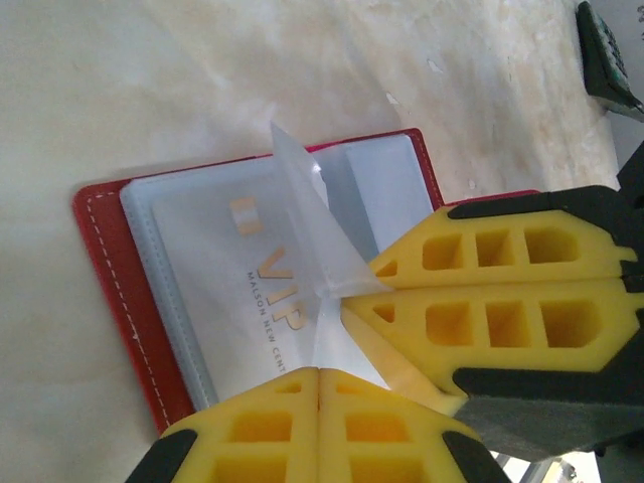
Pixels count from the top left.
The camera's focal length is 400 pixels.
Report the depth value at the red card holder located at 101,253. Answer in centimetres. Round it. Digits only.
10
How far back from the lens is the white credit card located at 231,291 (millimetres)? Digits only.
110
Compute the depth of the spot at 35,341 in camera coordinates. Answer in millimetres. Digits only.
90
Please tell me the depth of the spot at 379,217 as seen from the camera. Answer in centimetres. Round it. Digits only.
15
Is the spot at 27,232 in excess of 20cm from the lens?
no
